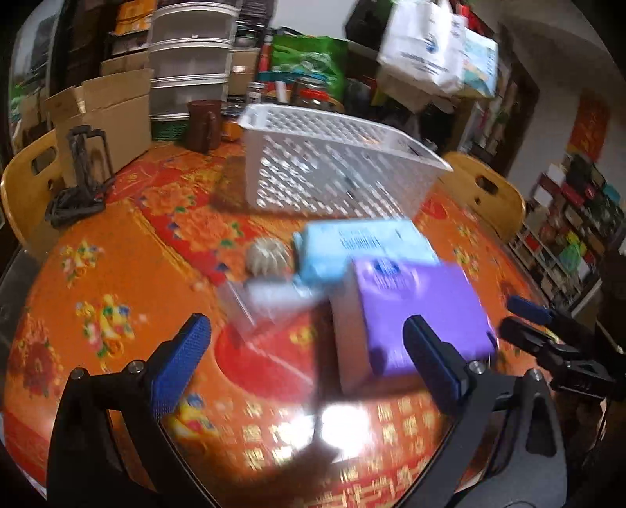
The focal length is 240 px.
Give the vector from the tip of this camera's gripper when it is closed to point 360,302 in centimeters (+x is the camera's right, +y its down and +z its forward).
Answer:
(3.6, 0.3, 2.6)

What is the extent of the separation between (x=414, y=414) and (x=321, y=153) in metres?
0.288

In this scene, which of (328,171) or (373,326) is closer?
(373,326)

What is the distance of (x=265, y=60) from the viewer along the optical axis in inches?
35.45

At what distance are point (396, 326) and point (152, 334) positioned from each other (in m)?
0.198

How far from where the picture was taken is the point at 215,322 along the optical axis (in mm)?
198

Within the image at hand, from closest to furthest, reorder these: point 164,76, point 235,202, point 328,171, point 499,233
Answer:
point 328,171 → point 235,202 → point 164,76 → point 499,233

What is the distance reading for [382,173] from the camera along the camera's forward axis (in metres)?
0.292

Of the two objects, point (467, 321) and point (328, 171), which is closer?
point (467, 321)

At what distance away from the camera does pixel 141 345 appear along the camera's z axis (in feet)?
0.522

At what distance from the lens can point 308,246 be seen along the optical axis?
24.8cm

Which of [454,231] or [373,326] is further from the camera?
[454,231]

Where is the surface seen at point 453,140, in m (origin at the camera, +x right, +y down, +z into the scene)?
(1.374, -1.003, 1.791)

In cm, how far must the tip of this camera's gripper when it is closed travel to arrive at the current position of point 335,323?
8.6

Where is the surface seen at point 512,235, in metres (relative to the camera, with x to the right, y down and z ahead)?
(0.667, -0.038, 0.566)

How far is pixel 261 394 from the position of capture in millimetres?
158

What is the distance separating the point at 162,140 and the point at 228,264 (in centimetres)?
48.2

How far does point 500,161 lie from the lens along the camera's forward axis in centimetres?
215.9

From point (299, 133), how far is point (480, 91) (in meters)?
0.953

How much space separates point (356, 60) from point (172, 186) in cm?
127.0

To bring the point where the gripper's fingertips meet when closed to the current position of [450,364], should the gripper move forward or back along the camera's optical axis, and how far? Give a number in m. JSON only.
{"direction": "back", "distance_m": 0.065}

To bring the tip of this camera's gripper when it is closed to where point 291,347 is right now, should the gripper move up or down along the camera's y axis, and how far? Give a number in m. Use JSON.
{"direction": "down", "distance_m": 0.053}

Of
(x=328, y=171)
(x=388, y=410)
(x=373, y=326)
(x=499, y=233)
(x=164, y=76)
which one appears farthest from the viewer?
(x=499, y=233)

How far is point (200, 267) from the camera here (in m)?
0.240

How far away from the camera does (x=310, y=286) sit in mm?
221

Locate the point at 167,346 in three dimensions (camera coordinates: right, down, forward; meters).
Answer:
(-0.054, 0.038, 0.076)

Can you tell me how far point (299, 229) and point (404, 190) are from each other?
6.27 inches
